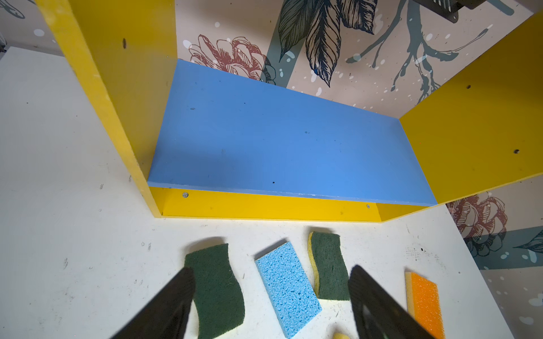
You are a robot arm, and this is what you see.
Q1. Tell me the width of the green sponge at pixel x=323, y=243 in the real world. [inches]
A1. Around 2.6 in

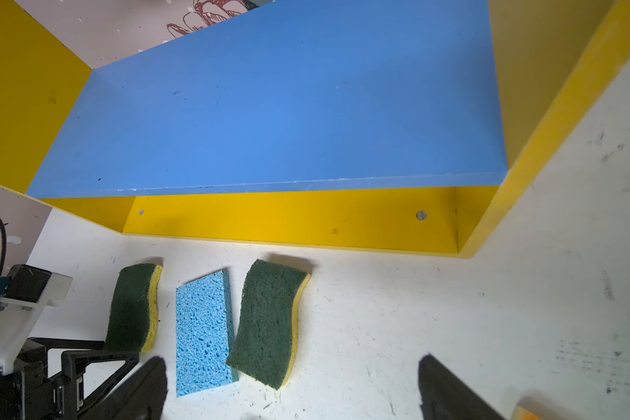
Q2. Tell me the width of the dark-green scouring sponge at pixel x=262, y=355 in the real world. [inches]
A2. Around 2.6 in

